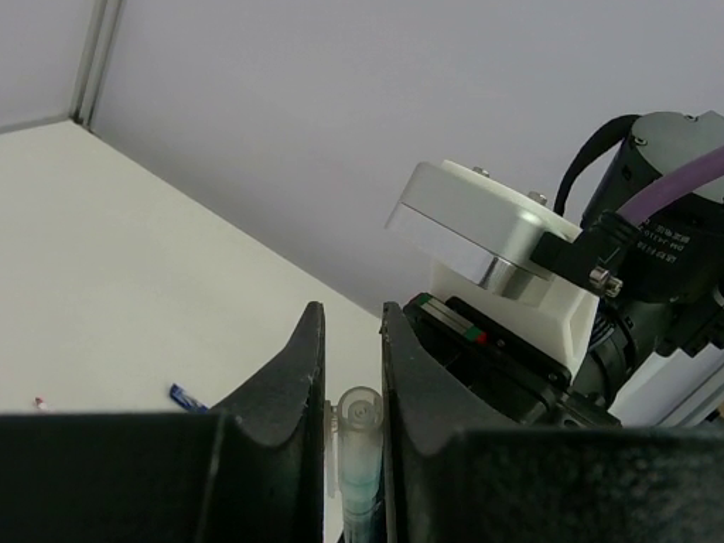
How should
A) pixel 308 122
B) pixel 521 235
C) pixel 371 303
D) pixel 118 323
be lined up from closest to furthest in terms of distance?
pixel 521 235, pixel 118 323, pixel 308 122, pixel 371 303

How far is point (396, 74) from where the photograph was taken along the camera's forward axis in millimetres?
733

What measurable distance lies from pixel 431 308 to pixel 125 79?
834 millimetres

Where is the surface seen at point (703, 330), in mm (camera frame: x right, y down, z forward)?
(160, 28, 259)

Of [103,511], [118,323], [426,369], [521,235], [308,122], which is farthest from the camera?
[308,122]

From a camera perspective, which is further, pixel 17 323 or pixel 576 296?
pixel 17 323

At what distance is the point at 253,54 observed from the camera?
2.561 feet

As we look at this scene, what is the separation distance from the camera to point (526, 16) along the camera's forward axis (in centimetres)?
65.9

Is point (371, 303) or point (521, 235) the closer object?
point (521, 235)

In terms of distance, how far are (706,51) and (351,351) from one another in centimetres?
54.6

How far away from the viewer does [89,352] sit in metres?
0.532

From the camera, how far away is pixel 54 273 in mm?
586

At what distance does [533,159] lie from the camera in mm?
725

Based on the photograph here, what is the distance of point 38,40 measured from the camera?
73.6 cm

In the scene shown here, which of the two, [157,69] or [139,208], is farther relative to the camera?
[157,69]

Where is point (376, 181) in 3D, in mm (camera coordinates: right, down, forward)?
(22, -131, 803)

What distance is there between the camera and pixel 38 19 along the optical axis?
0.716 metres

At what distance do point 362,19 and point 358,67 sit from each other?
0.062 metres

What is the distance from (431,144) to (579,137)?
7.48 inches

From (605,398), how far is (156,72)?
0.823 metres

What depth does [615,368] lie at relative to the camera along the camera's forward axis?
0.224 m

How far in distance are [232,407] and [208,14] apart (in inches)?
32.34

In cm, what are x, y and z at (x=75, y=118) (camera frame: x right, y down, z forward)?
(-47.1, -25.2, 89.4)
